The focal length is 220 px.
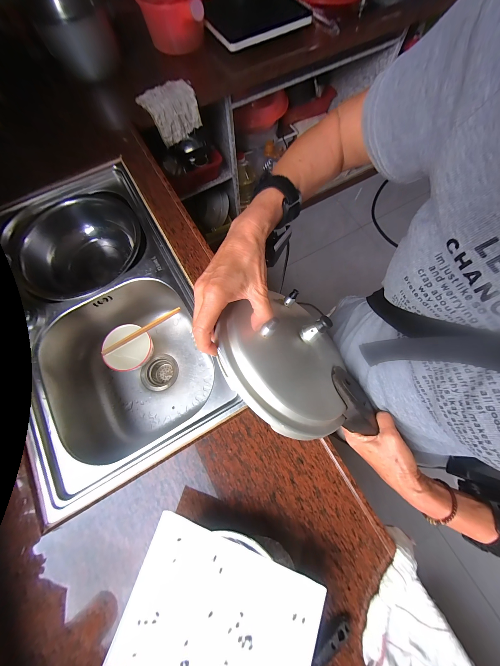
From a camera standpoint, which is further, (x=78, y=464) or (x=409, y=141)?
(x=78, y=464)

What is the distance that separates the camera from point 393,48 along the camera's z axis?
1.035m

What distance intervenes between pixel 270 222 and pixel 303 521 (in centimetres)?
45.8

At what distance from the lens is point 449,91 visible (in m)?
0.154

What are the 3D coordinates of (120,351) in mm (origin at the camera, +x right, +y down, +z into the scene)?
(-353, 50, 607)

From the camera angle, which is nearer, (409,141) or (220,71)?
(409,141)

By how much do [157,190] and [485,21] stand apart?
24.86 inches

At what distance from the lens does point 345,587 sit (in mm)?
347

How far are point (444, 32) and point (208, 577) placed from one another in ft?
1.972

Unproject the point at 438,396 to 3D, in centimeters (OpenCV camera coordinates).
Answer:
(18.1, 6.1, 21.4)

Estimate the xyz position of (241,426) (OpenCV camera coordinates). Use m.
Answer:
(-0.016, 0.176, 0.420)

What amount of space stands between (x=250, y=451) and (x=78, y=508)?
0.316 metres

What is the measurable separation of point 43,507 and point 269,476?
1.317 ft

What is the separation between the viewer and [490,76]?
5.22 inches

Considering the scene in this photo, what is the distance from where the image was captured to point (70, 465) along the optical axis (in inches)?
16.83

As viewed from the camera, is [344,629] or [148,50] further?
[148,50]

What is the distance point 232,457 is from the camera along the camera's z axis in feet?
1.325

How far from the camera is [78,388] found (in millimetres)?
555

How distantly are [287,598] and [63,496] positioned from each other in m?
0.410

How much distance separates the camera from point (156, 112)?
2.227 feet

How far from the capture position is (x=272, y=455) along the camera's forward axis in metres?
0.407

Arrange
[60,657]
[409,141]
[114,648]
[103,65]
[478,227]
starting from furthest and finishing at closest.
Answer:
[103,65], [60,657], [114,648], [409,141], [478,227]

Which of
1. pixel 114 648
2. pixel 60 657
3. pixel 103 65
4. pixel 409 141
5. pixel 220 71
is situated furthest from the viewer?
pixel 220 71
